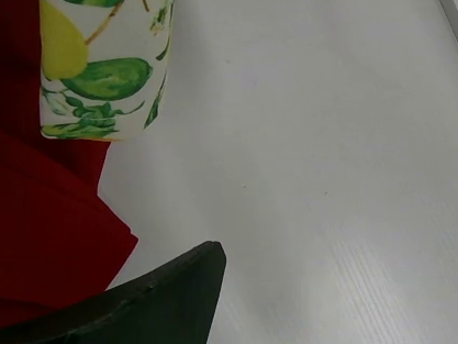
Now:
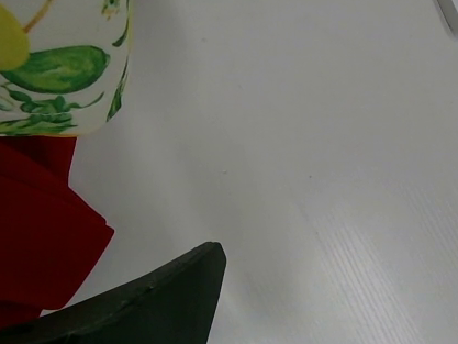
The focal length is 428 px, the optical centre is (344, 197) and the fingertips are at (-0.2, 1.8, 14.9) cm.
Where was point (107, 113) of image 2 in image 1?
[145, 121]
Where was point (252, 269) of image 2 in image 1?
[266, 281]
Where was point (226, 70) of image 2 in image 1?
[248, 90]
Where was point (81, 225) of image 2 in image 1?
[106, 233]
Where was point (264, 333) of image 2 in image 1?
out of view
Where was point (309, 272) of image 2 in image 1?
[322, 285]
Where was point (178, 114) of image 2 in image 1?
[202, 131]
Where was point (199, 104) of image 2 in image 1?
[222, 122]
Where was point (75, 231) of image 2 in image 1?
[101, 238]
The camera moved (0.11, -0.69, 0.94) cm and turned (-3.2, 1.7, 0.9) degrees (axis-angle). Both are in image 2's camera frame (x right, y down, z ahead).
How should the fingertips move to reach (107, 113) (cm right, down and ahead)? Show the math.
Same point in image 1: (145, 121)
Lens distortion: small
With the camera's turn undone = (145, 121) rotated by (3.2, -1.7, -0.9) degrees = (126, 98)
Disparity in x = 126 − 107 = 19 px
Pixels from centre = 126 − 344 = -218 px
Depth = (focal length × move right − pixels from centre × move ahead) ÷ disparity = (428 × 0.11 − (-218) × 0.94) ÷ 19 = (47.08 − (-204.92)) ÷ 19 = 252 ÷ 19 = 13.3 cm
Right of the camera = (x − centre x) × depth ÷ focal length = (107 − 344) × 13.3 ÷ 428 = -7.4 cm
Down from the camera = (y − centre y) × depth ÷ focal length = (113 − 197) × 13.3 ÷ 428 = -2.6 cm
From the fingertips = (right, down, depth) − fingertips = (-7.4, -2.6, 13.3) − (-0.2, 1.8, 14.9) = (-7.2, -4.4, -1.6) cm
If I closed now, would that point be between the fingertips? no
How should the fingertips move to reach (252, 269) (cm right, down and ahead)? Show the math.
Same point in image 1: (266, 281)
Lens distortion: small
With the camera's turn undone = (266, 281) rotated by (3.2, -1.7, -0.9) degrees = (255, 258)
Disparity in y = 258 − 269 = -11 px
Pixels from centre = 258 − 197 = 61 px
Depth = (focal length × move down − pixels from centre × move ahead) ÷ disparity = (428 × (-0.69) − 61 × 0.94) ÷ (-11) = (-295.32 − 57.34) ÷ (-11) = -352.66 ÷ (-11) = 32.1 cm
Right of the camera = (x − centre x) × depth ÷ focal length = (252 − 344) × 32.1 ÷ 428 = -6.9 cm
Down from the camera = (y − centre y) × depth ÷ focal length = (269 − 197) × 32.1 ÷ 428 = 5.4 cm
From the fingertips = (right, down, depth) − fingertips = (-6.9, 5.4, 32.1) − (-0.2, 1.8, 14.9) = (-6.7, 3.6, 17.2) cm
If I closed now, would that point be between the fingertips? no
